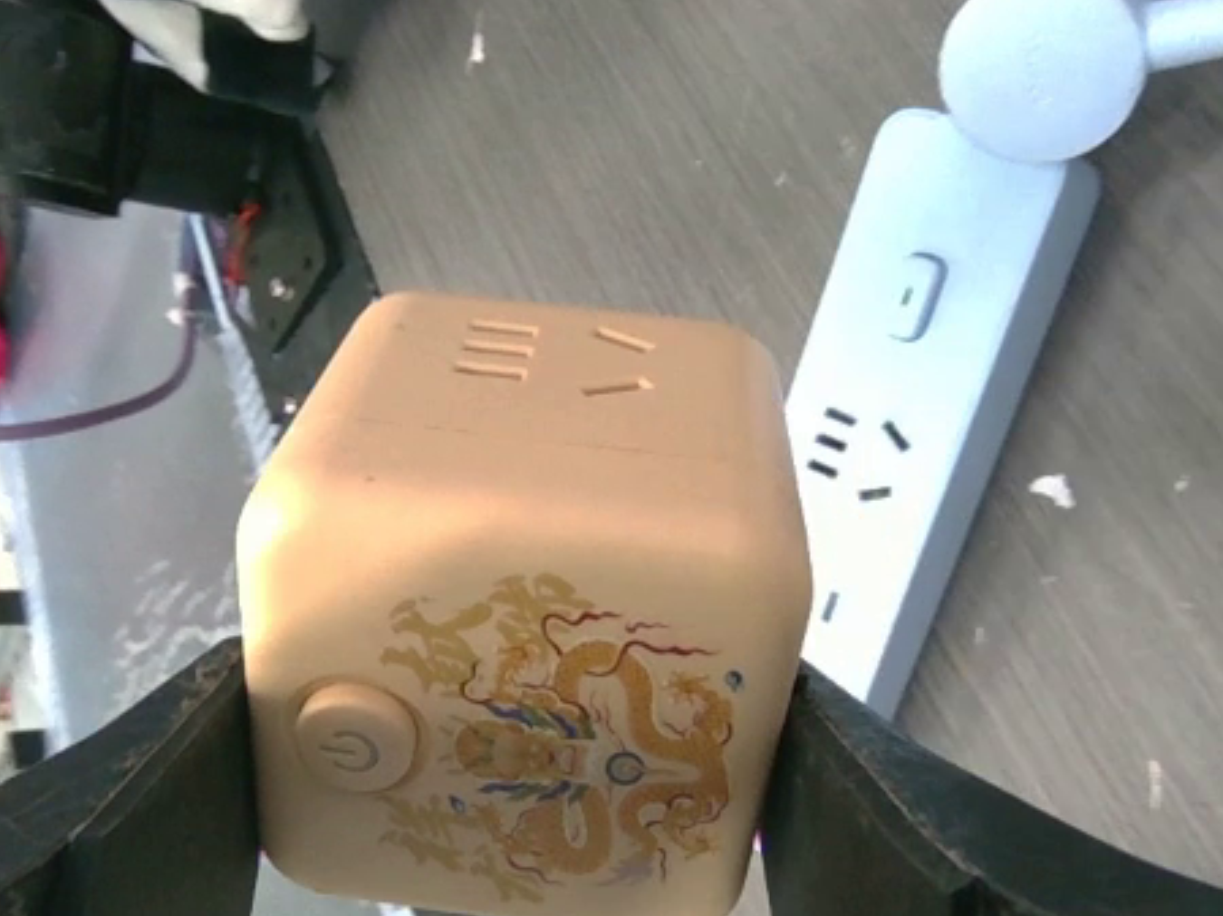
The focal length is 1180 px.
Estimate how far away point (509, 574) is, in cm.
10.9
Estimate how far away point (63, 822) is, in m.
0.090
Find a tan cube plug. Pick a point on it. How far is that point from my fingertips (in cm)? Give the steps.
Where the fingertips would meet: at (516, 676), depth ~ 14.9 cm
Tan cube plug: at (525, 553), depth ~ 10.8 cm
Forward = object depth - fingertip depth = 10.8 - 14.9 = -4.1 cm
Right of the fingertips ~ 0.2 cm
Down from the fingertips ~ -1.6 cm
Straight-line distance = sqrt(forward**2 + right**2 + down**2) = sqrt((-4.1)**2 + 0.2**2 + (-1.6)**2) = 4.4 cm
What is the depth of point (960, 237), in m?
0.246
